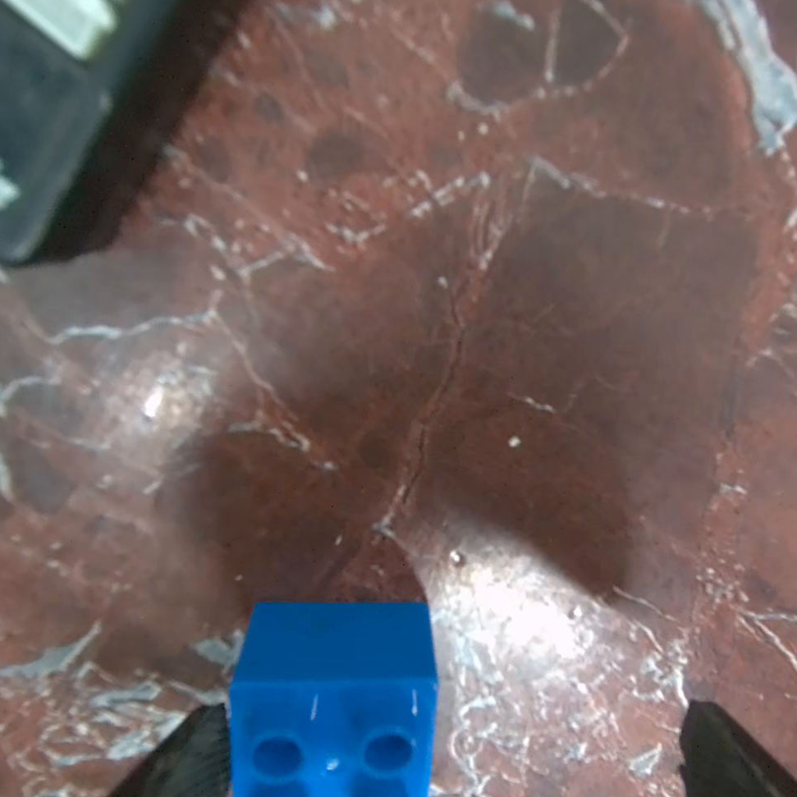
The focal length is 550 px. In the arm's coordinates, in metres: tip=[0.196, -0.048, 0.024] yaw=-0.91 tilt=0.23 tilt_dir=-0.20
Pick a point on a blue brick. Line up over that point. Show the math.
Blue brick: pixel (337, 678)
Going straight down, the gripper lands at: (441, 665)
Gap right in the picture ≈ -0.018 m
Gap up in the picture ≈ 0.016 m (as if seen from straight overhead; perspective puts the point's pixel below the landing spot)
Picture right, in the arm's axes = (cos(yaw), sin(yaw)) = (cos(-0.91), sin(-0.91)) = (0.614, -0.790)
Picture up, in the arm's axes = (-sin(yaw), cos(yaw)) = (0.790, 0.614)
Move = gap right · picture right + gap up · picture up = -0.018 · (0.614, -0.790) + 0.016 · (0.790, 0.614) = (0.002, 0.024) m
New position = tip + move = (0.196, -0.048) + (0.002, 0.024) = (0.198, -0.024) m
Distance to move = √(0.002² + 0.024²) = 0.024 m
Lined up before the move (within 0.02 m)? 0.024 ≥ 0.02, so no
